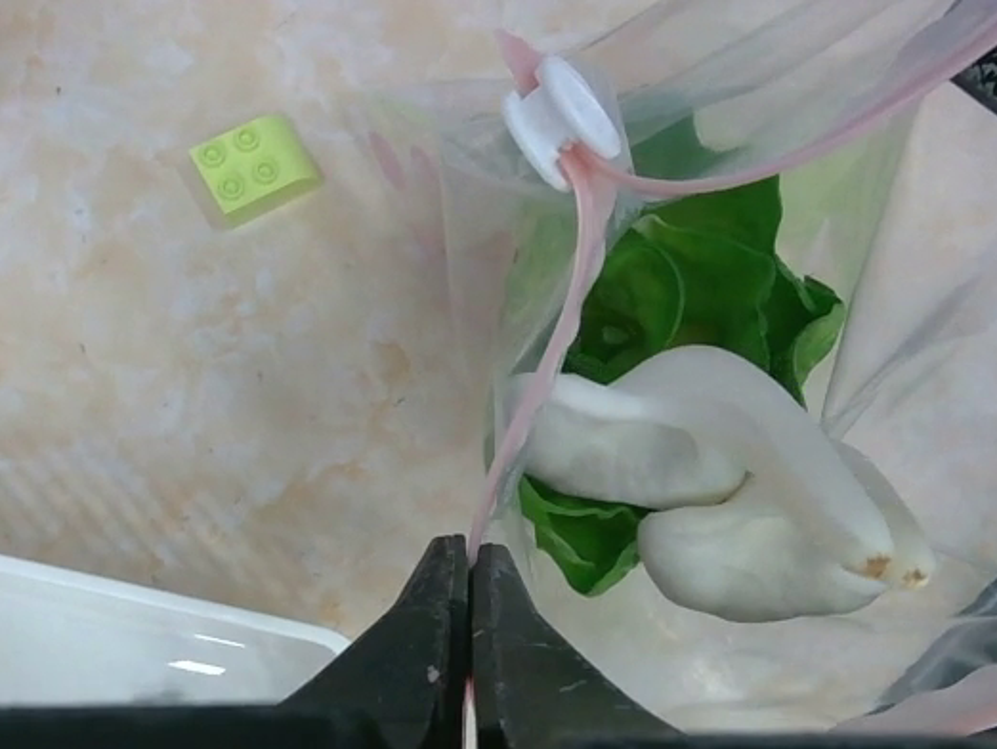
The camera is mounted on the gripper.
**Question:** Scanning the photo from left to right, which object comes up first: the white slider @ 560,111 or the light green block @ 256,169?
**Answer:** The light green block

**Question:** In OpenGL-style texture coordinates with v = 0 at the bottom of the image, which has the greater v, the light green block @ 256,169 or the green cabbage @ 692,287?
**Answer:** The light green block

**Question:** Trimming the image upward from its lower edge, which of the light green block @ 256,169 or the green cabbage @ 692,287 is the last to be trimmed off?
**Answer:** The light green block

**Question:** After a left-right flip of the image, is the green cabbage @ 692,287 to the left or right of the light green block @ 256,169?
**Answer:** Left

